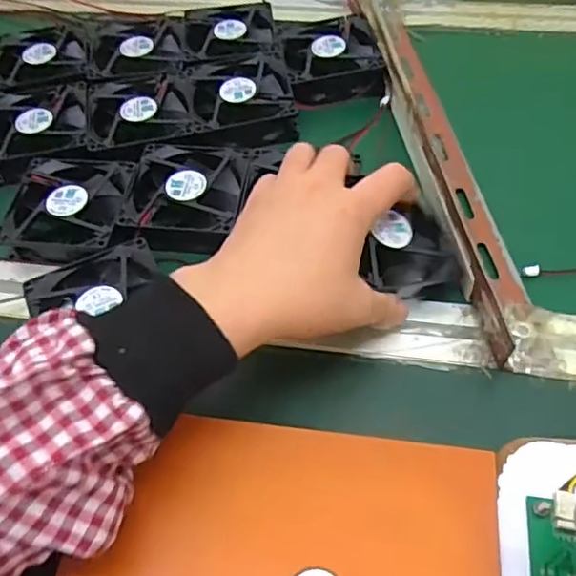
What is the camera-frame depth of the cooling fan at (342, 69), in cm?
50.7
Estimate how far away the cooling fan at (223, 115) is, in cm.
47.9
